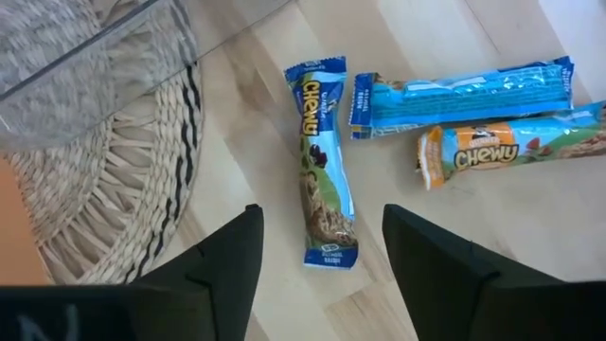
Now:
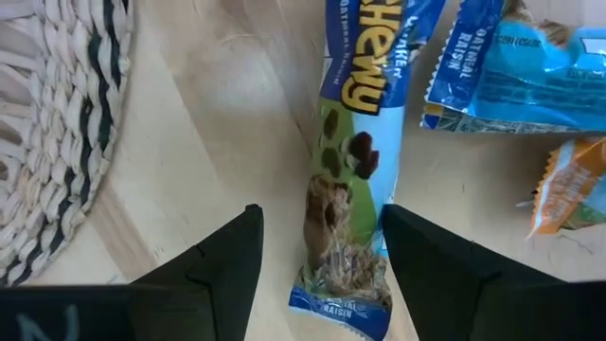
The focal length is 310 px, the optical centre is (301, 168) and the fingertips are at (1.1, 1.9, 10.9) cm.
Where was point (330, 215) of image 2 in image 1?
[309, 189]
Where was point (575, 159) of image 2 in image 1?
[429, 138]
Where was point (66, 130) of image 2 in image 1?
[168, 176]
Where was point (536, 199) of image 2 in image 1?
[420, 164]
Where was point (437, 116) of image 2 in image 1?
[359, 132]
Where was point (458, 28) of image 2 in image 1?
[357, 90]
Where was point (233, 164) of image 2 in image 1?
[259, 181]
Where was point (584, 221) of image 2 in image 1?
[449, 170]
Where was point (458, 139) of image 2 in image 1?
[376, 144]
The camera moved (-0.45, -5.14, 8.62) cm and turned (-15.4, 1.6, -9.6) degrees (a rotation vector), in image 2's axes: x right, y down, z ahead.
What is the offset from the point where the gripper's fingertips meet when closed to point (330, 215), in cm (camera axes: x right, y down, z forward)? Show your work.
Same point in image 1: (309, 189)
Lens distortion: small
Without the rotation = (309, 189) rotated by (15.4, -1.6, 9.6) degrees = (304, 106)
Shift in y = 106 - 215 = -109 px
Pixels from centre = 106 - 168 = -62 px
Depth = (focal length * move down - pixels from centre * move ahead) / shift = (310 * (-5.14) - (-62) * 8.62) / (-109) = (-1593.4 - (-534.44)) / (-109) = -1058.96 / (-109) = 9.7 cm
Right of the camera = (x - centre x) * depth / focal length = (330 - 301) * 9.7 / 310 = 0.9 cm
Down from the camera = (y - centre y) * depth / focal length = (215 - 168) * 9.7 / 310 = 1.5 cm
Offset = (right, down, depth) - fingertips = (0.9, 1.5, 9.7) - (1.1, 1.9, 10.9) = (-0.2, -0.4, -1.2) cm
Is that point where the fingertips would close? yes
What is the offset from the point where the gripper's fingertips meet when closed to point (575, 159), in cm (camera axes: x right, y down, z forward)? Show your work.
Same point in image 1: (429, 138)
Lens distortion: small
Without the rotation = (429, 138) rotated by (15.4, -1.6, 9.6) degrees = (436, 74)
Shift in x = 436 - 575 = -139 px
Pixels from centre = 436 - 301 = 135 px
Depth = (focal length * move right - pixels from centre * move ahead) / shift = (310 * (-0.45) - 135 * 8.62) / (-139) = (-139.5 - 1163.7) / (-139) = -1303.2 / (-139) = 9.4 cm
Right of the camera = (x - centre x) * depth / focal length = (575 - 301) * 9.4 / 310 = 8.3 cm
Down from the camera = (y - centre y) * depth / focal length = (159 - 168) * 9.4 / 310 = -0.3 cm
Offset = (right, down, depth) - fingertips = (8.3, -0.3, 9.4) - (1.1, 1.9, 10.9) = (7.2, -2.2, -1.5) cm
Is that point where the fingertips would close? no
